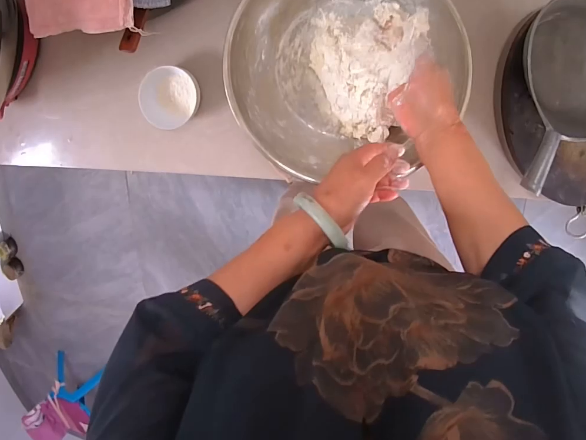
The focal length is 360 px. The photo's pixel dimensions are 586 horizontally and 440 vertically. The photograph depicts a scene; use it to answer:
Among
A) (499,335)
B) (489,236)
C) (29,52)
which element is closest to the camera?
(499,335)

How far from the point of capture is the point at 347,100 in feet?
1.466

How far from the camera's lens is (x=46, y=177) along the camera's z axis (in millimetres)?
1261

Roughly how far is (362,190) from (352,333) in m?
0.172

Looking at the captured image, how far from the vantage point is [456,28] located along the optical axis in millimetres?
373

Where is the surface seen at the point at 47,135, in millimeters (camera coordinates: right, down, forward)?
(-462, -149, 550)

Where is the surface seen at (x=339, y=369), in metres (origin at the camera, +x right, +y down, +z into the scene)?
(0.027, 0.091, 0.205)

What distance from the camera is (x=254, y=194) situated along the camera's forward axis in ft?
4.226

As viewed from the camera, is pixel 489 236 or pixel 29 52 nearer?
pixel 489 236

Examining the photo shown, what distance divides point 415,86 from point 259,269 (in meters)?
0.239

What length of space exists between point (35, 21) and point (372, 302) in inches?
19.50

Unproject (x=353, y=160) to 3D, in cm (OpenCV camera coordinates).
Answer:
(6.5, -6.4, 38.4)

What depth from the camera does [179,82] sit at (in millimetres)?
489

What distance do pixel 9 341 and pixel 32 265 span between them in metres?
0.432

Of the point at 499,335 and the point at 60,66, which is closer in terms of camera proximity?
the point at 499,335

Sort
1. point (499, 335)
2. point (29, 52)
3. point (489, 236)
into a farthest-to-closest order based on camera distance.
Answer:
1. point (29, 52)
2. point (489, 236)
3. point (499, 335)

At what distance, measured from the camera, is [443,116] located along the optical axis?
12.77 inches

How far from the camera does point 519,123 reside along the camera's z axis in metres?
0.434

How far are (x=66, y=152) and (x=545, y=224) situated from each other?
1.532m

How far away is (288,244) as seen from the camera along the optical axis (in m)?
0.352

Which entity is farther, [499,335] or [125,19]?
[125,19]

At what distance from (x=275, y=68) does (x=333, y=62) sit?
9.3cm

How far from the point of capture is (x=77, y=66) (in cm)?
48.7
